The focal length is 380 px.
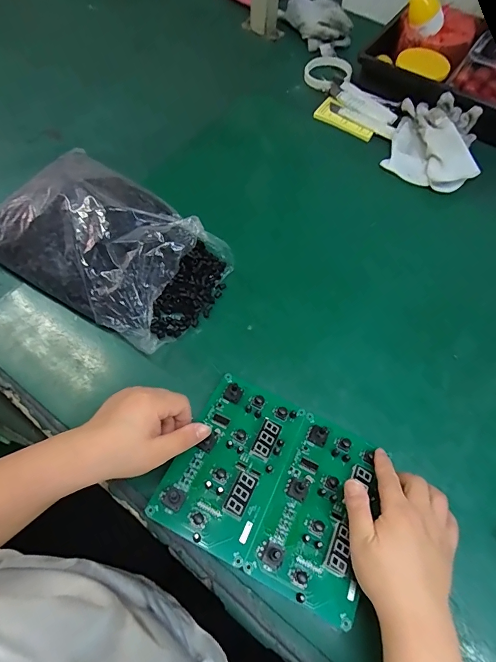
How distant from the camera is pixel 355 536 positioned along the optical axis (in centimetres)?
31.8

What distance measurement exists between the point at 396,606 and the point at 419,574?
3.0 centimetres

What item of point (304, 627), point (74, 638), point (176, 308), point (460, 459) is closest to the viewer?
point (74, 638)

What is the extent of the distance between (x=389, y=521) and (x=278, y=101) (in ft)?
2.37

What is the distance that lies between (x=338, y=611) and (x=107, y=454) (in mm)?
237

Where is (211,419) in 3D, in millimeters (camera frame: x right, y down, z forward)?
(-39, 94, 400)

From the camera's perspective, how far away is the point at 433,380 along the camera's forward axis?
1.466ft

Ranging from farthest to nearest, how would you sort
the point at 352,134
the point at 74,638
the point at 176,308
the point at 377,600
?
the point at 352,134 → the point at 176,308 → the point at 377,600 → the point at 74,638

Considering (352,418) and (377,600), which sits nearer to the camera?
(377,600)

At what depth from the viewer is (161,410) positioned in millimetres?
334

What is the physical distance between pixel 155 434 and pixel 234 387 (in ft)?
0.35

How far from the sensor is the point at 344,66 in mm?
734

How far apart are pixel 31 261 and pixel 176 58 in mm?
684

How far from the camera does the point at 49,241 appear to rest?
0.46m

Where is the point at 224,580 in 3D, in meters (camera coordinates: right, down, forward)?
(-0.023, 0.234, 0.351)

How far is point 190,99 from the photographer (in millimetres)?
874

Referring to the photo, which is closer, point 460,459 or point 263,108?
point 460,459

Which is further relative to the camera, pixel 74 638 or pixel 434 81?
pixel 434 81

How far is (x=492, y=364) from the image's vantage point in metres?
0.46

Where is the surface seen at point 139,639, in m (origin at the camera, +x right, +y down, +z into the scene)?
(-0.077, 0.218, 0.264)

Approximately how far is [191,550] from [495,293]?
0.54m

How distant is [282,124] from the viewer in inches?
26.91

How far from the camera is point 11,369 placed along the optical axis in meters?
0.43
